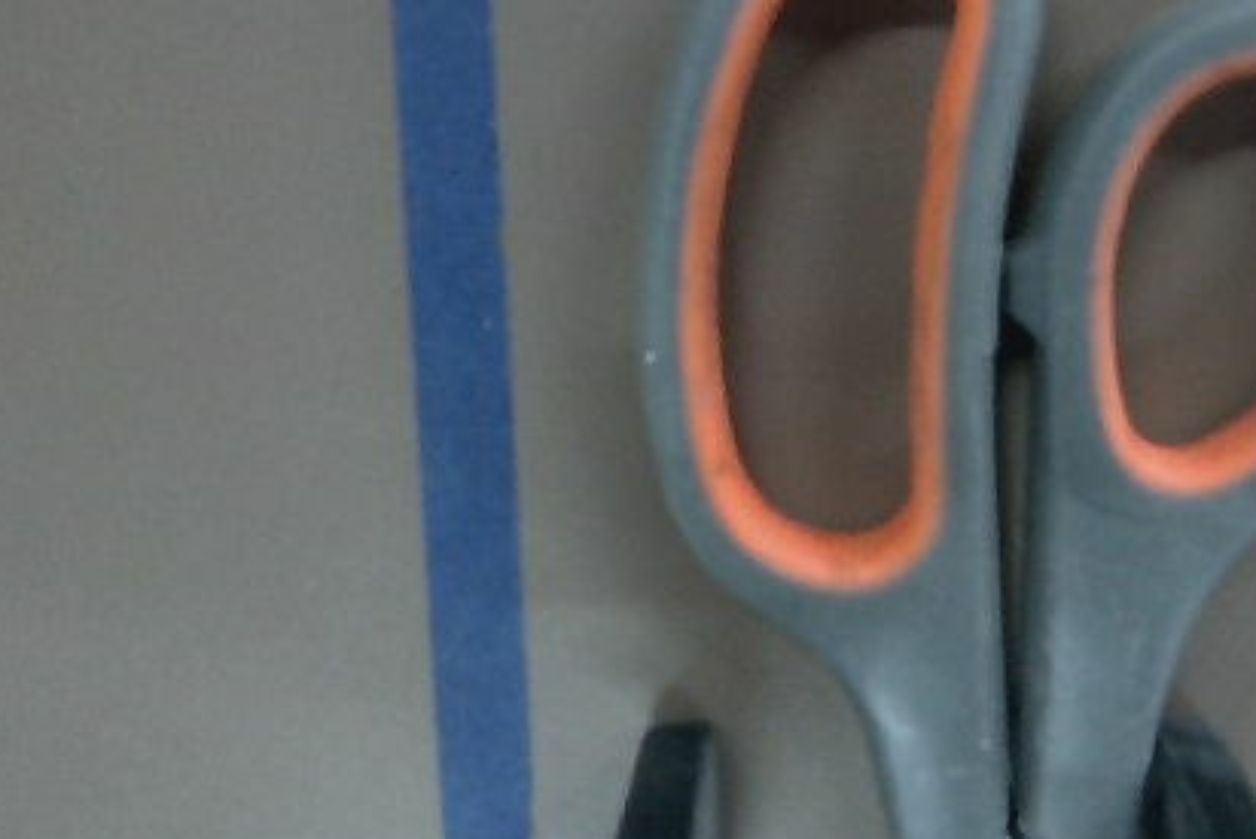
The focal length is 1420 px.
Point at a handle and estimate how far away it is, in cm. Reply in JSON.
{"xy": [894, 599], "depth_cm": 13.9}
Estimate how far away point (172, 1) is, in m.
0.139
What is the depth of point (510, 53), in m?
0.139
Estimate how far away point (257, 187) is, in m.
0.142
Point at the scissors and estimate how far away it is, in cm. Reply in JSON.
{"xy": [1010, 825], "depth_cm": 14.5}
